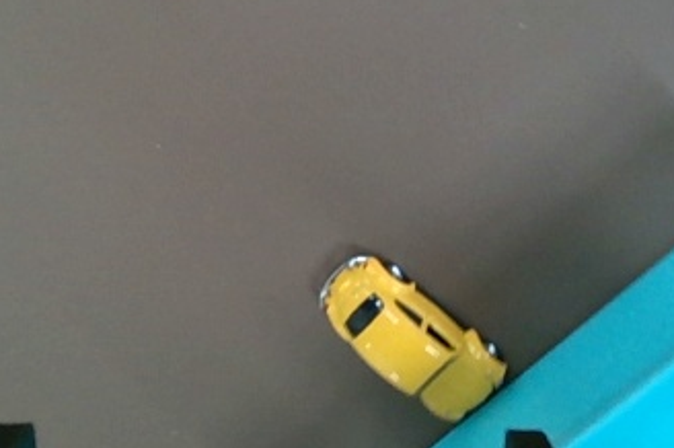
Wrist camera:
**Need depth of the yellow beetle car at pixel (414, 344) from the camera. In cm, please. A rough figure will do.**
41

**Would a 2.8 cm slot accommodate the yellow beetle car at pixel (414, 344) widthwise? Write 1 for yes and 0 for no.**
0

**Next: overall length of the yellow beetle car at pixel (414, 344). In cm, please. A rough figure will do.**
11

